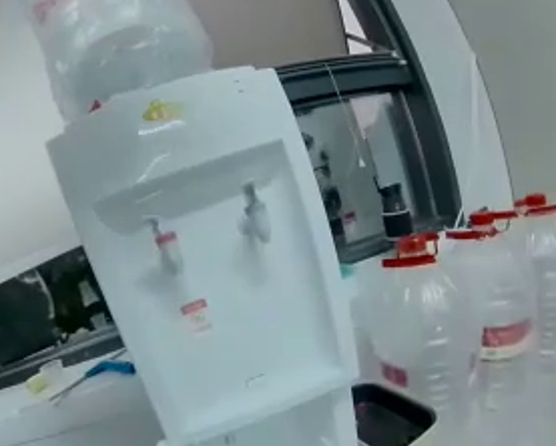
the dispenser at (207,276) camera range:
38.0 cm.
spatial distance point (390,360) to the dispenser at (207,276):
53.5 cm.
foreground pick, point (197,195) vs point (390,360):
Point (197,195).
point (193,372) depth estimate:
36.1 cm.
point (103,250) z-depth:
31.6 cm.
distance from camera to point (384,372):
70.8 cm.
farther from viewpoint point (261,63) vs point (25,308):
Point (261,63).
